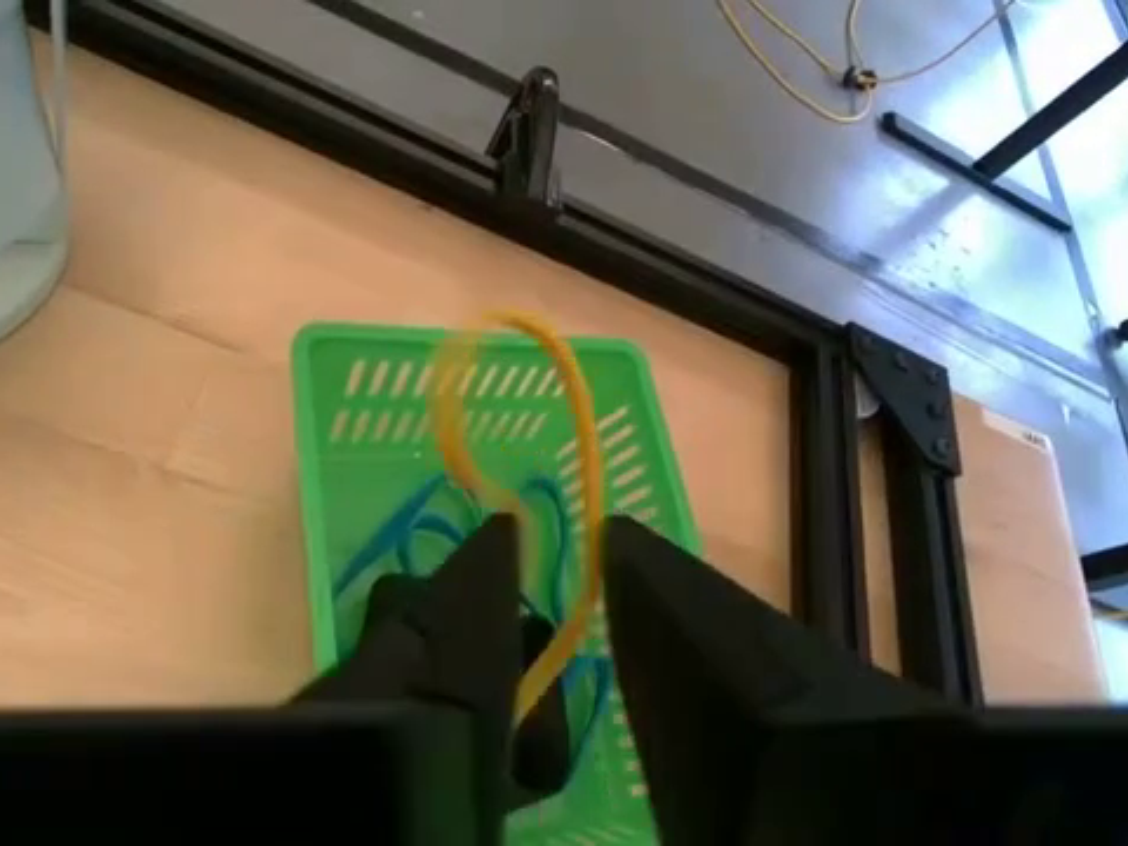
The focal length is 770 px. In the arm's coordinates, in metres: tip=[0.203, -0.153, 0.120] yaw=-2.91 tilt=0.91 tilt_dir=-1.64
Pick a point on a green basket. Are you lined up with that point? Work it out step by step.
Green basket: at (365, 405)
Where the gripper would land if it went straight down: (363, 693)
Offset right in the picture ~ -0.012 m
Offset up in the picture ~ 0.080 m
Picture right, in the arm's axes = (cos(yaw), sin(yaw)) = (cos(-2.91), sin(-2.91)) = (-0.973, -0.230)
Picture up, in the arm's axes = (-sin(yaw), cos(yaw)) = (0.230, -0.973)
Move = offset right * picture right + offset up * picture up = -0.012 * (-0.973, -0.230) + 0.080 * (0.230, -0.973) = (0.030, -0.075) m
New position = tip + move = (0.203, -0.153) + (0.030, -0.075) = (0.233, -0.228) m
Distance to move = sqrt(0.030**2 + (-0.075)**2) = 0.081 m
Lined up (within 0.02 m)? 0.081 >= 0.02, so no
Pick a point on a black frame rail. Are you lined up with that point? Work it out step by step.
Black frame rail: at (687, 266)
Where the gripper would land if it went straight down: (363, 693)
Offset right in the picture ~ 0.124 m
Offset up in the picture ~ 0.183 m
Picture right, in the arm's axes = (cos(yaw), sin(yaw)) = (cos(-2.91), sin(-2.91)) = (-0.973, -0.230)
Picture up, in the arm's axes = (-sin(yaw), cos(yaw)) = (0.230, -0.973)
Move = offset right * picture right + offset up * picture up = 0.124 * (-0.973, -0.230) + 0.183 * (0.230, -0.973) = (-0.079, -0.207) m
New position = tip + move = (0.203, -0.153) + (-0.079, -0.207) = (0.124, -0.360) m
Distance to move = sqrt((-0.079)**2 + (-0.207)**2) = 0.222 m
Lined up (within 0.02 m)? 0.222 >= 0.02, so no
